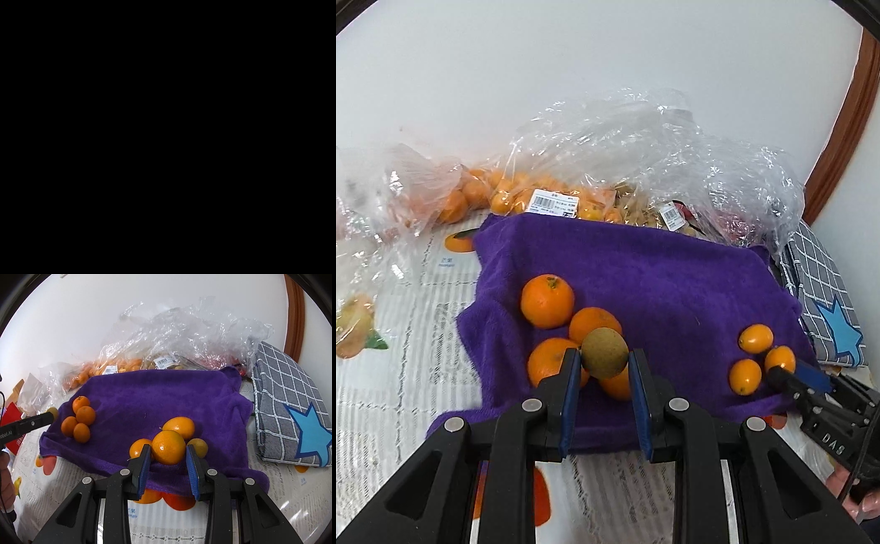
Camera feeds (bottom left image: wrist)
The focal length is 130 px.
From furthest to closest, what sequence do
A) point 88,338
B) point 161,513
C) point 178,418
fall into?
point 88,338, point 178,418, point 161,513

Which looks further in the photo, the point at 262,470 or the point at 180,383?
the point at 180,383

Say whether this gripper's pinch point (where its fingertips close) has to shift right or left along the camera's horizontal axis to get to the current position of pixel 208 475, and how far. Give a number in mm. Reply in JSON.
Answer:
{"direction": "right", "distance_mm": 25}

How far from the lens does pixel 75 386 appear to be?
0.330 m

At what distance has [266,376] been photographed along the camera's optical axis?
0.185 metres

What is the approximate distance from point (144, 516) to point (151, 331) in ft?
1.316

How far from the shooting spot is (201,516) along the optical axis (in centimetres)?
10.4

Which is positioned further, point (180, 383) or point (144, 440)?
point (180, 383)

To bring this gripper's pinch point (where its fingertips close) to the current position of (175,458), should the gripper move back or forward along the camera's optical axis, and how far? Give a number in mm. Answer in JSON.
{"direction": "back", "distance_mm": 18}

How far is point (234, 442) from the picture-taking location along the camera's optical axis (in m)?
0.136

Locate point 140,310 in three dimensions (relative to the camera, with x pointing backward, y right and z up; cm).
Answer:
(-28.4, -8.6, 32.2)

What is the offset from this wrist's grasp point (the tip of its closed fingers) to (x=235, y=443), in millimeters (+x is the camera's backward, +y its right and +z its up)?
(-5, 77, 4)

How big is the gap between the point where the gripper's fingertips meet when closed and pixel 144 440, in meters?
0.035

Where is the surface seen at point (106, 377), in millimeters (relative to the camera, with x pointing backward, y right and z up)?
(-278, -153, 95)

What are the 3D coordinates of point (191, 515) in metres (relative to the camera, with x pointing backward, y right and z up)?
(-0.106, 0.025, -0.109)

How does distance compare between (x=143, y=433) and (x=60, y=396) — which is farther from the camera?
(x=60, y=396)

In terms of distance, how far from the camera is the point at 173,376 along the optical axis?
0.253m

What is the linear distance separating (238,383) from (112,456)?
0.871 ft

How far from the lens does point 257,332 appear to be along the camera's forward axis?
0.178 meters

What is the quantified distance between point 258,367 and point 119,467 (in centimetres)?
29.5

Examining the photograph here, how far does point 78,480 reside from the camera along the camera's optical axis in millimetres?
140

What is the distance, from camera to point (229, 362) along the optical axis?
24.3 cm

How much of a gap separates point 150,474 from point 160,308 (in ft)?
1.357

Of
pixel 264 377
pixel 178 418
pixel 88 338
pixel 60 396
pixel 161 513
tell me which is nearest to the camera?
pixel 161 513

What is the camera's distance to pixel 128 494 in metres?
0.064

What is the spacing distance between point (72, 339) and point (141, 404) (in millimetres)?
445

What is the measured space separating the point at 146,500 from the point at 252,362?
0.308 metres
